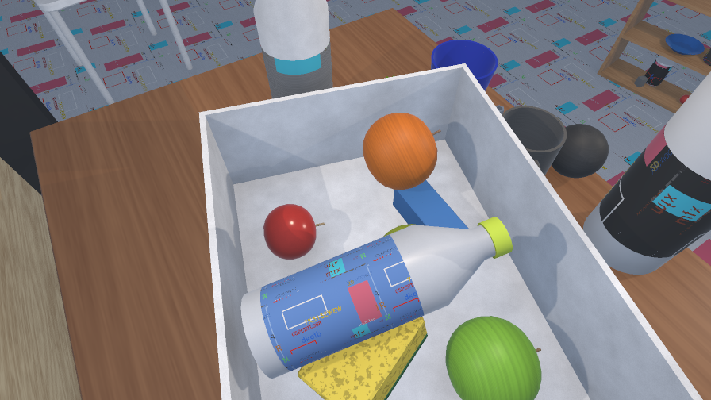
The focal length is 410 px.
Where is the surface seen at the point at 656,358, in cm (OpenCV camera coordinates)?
(21.1, 11.1, 28.4)

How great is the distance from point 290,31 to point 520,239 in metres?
0.32

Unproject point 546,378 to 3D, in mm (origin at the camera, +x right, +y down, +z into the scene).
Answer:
(179, 167, 379)

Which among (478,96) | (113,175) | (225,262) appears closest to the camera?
(225,262)

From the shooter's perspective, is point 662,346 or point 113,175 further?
point 113,175

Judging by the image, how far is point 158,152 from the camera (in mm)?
549

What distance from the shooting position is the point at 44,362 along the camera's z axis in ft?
1.48

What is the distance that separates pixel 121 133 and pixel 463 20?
79.87 inches

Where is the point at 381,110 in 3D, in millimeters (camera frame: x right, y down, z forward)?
(31, -106, 482)

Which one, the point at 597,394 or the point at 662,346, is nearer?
the point at 662,346

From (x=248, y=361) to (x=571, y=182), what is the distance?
1.430 ft

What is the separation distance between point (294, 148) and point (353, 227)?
0.12 meters

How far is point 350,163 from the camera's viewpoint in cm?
53.4

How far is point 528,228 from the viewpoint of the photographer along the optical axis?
405 millimetres

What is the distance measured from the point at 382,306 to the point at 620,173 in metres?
1.62

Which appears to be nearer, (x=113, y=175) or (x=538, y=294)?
(x=538, y=294)

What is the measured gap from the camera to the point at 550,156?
1.461ft

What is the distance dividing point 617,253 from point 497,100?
280 mm

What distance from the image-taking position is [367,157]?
0.42 m

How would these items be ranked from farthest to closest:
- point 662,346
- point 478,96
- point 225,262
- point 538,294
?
point 478,96, point 538,294, point 225,262, point 662,346

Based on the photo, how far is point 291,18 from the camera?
1.275ft

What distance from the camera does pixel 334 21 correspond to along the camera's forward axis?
7.108 ft

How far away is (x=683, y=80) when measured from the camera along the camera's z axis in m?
1.87
